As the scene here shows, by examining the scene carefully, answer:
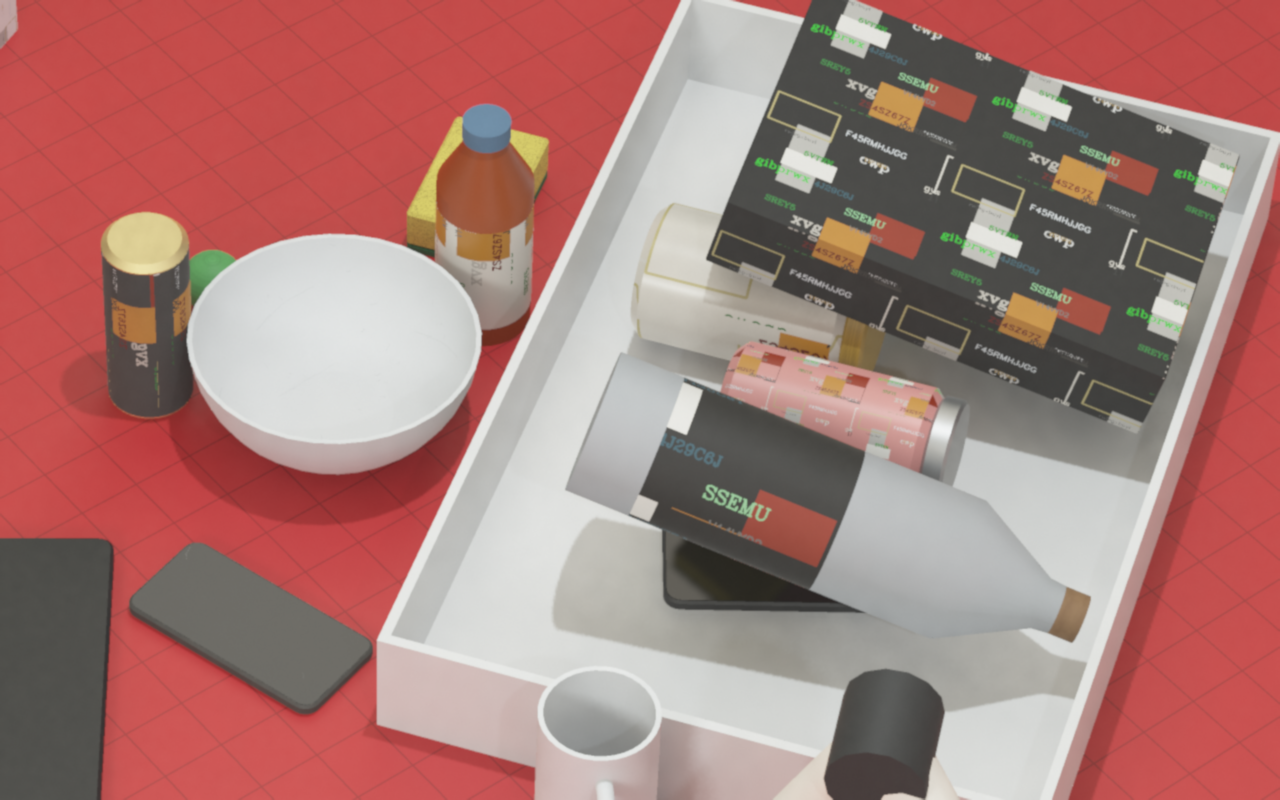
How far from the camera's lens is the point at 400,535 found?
10.635 feet

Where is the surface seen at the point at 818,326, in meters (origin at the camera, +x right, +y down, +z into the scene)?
(0.110, -0.045, 3.279)

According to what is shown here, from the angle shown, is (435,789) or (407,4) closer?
(435,789)

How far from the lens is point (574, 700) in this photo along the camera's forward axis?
303.9 centimetres

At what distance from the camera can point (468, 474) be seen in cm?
318.0

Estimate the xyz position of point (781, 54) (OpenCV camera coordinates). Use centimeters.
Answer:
(9.3, -22.6, 348.9)

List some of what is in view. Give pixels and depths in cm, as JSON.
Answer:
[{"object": "box", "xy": [976, 210], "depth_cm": 326.1}, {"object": "bottle", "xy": [812, 510], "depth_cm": 309.3}]

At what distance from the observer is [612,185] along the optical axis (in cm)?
337.9

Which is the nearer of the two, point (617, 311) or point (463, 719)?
point (463, 719)

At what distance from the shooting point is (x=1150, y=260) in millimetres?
3269

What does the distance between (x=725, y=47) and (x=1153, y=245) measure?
36.8 centimetres

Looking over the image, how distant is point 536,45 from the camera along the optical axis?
3.55 meters

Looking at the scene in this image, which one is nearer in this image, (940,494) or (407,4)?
(940,494)

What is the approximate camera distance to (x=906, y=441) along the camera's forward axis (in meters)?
3.17

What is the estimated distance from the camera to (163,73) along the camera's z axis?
352.0 cm

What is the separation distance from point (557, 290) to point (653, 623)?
233 mm

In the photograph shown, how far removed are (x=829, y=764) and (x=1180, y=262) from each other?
626 mm

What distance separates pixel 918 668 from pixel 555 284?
337mm
